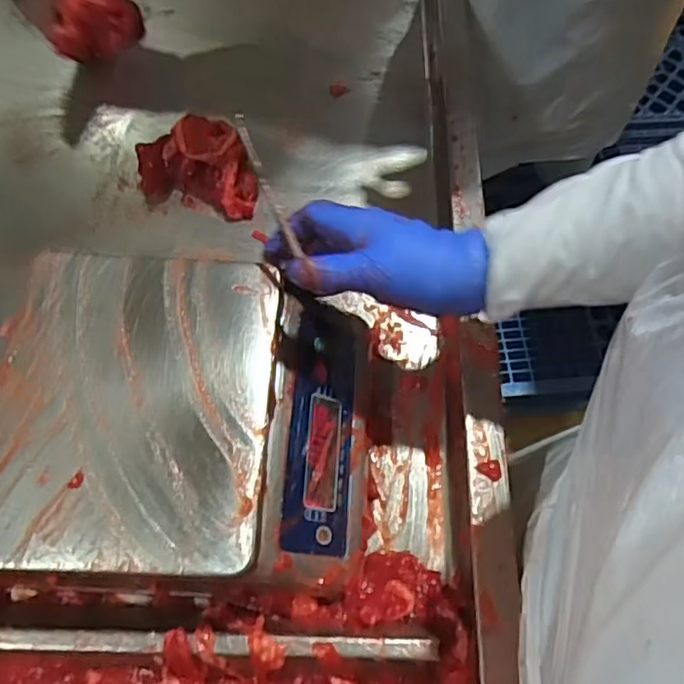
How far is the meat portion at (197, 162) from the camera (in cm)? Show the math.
Edges: (138, 173), (255, 173)
Physical span: about 11.7 cm
Span in the image = 255 - 138 = 117 px
Focal length: about 630 px
Distance from the camera = focal length * physical span / span in the image = 630 * 11.7 / 117 = 63.0 cm
